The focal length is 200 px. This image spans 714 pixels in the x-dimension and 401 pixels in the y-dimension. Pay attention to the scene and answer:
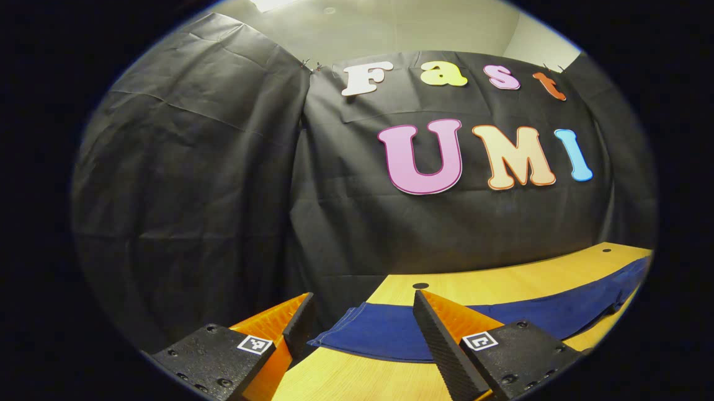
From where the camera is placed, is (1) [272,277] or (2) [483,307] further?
(1) [272,277]

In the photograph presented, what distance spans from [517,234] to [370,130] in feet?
2.61

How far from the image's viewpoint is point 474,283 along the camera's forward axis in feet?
1.55

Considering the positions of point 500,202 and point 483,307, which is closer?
point 483,307

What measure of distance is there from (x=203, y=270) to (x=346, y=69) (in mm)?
1478

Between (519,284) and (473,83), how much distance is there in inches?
43.36

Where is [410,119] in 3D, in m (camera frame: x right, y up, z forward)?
(0.238, 0.419, 0.814)

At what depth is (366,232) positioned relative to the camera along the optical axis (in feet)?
2.52

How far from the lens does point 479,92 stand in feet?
2.46

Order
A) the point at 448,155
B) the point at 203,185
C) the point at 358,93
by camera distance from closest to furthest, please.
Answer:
the point at 203,185 → the point at 448,155 → the point at 358,93

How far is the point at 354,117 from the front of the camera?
0.91 metres

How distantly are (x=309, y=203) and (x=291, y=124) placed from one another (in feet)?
1.70

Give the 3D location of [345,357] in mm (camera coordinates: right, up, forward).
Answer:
(-22, -291, 229)

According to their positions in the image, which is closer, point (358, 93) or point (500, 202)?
point (500, 202)

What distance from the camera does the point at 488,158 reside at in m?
0.65

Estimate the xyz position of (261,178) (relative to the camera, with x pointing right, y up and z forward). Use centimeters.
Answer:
(-40.0, 11.1, 76.3)

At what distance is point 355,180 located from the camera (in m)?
0.82

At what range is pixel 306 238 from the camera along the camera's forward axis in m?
0.87

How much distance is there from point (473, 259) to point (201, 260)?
3.032ft

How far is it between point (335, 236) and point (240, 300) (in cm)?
48.8

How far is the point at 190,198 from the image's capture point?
46.0cm

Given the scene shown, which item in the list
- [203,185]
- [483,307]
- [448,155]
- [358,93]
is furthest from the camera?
[358,93]

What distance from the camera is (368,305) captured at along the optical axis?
1.464ft
